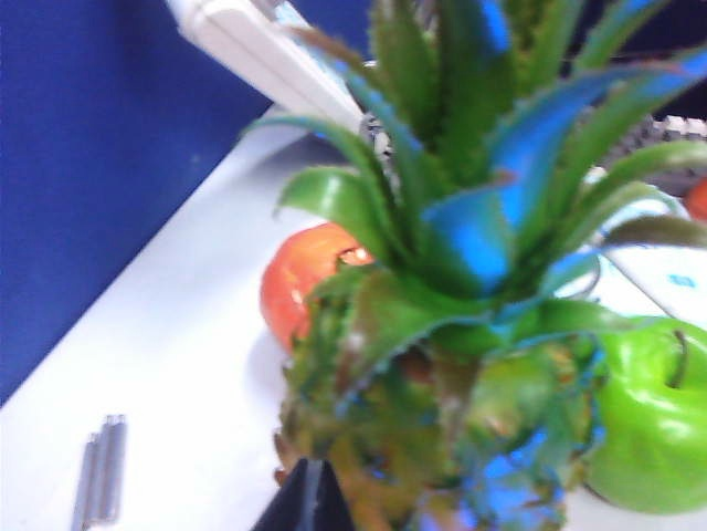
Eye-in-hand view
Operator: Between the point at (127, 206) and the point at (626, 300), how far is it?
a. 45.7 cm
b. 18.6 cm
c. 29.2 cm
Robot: c
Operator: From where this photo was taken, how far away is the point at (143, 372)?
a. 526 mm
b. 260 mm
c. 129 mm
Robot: b
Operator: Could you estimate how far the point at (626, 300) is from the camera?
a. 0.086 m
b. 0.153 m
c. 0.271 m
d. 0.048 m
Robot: c
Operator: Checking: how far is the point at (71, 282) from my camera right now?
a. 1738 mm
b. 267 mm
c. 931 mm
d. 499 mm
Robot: b
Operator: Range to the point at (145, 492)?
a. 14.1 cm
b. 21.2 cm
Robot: b
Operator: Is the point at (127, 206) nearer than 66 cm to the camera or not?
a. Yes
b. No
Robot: a
